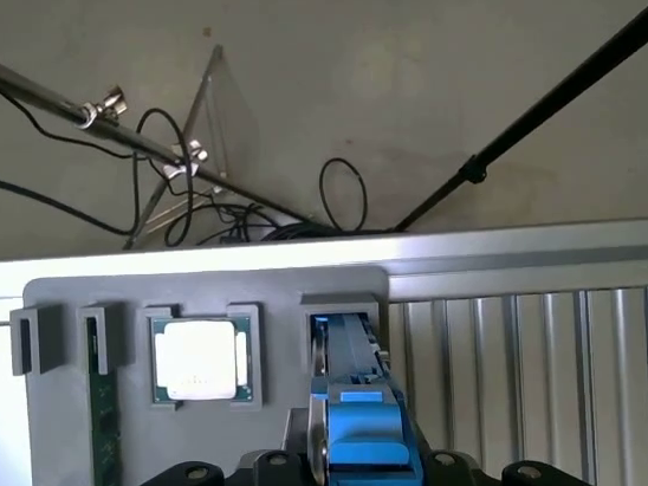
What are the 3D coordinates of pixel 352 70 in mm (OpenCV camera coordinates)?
(67, -402, 1086)

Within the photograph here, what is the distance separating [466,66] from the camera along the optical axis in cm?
108.8

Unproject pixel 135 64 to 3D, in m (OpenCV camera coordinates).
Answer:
(-0.446, -0.422, 1.088)

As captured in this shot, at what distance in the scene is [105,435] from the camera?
0.828 ft

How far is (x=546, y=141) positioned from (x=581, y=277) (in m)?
0.934

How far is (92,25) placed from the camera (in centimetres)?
109.2

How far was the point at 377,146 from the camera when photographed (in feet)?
3.550

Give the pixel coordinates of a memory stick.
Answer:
(103, 413)

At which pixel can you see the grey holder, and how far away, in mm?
[280,300], 260 mm

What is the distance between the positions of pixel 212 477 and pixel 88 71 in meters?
1.217

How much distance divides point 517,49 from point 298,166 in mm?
579

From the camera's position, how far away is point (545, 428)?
0.265m

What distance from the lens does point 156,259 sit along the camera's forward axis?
0.869 feet

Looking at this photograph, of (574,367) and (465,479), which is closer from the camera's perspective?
(465,479)

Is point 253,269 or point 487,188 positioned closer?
point 253,269

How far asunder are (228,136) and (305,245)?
2.882 ft

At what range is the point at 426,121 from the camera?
1.085 metres

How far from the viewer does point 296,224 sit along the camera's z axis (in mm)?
1016

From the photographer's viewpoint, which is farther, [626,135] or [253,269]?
[626,135]

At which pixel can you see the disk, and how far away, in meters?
[355,413], 0.108 meters

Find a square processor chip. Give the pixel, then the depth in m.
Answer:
(195, 356), 0.247 m
